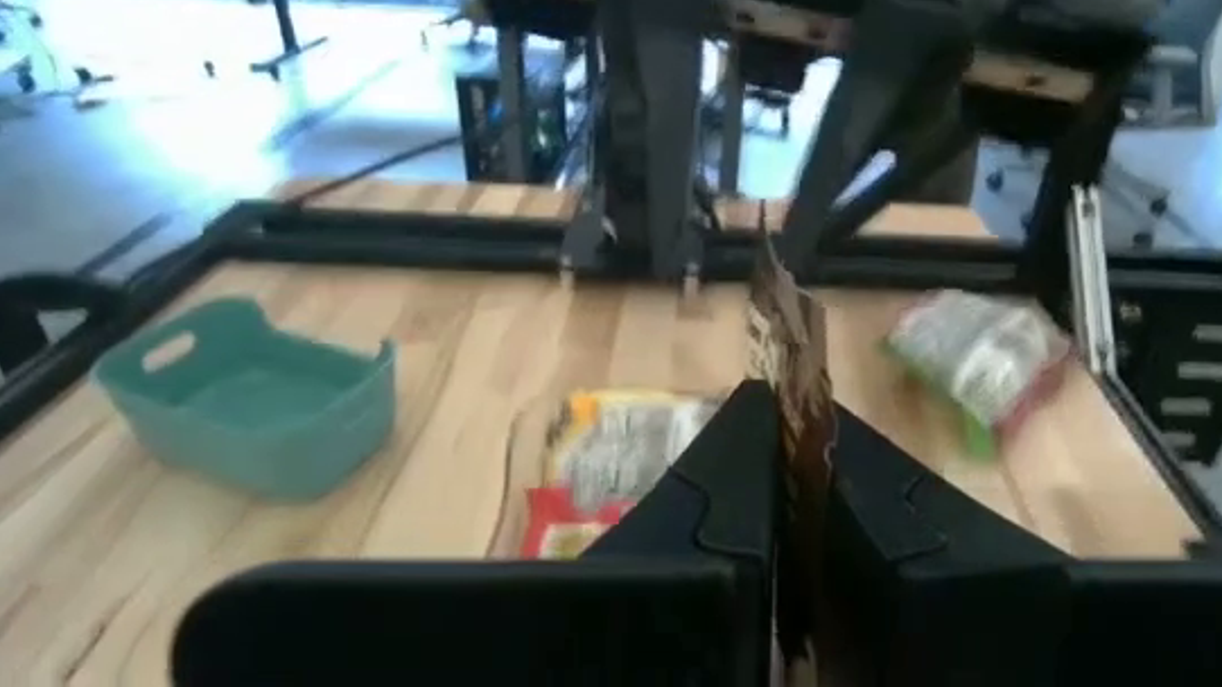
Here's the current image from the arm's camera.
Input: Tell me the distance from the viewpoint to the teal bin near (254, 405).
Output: 18.9 inches.
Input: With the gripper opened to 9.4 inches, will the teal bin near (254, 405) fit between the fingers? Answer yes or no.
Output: Yes.
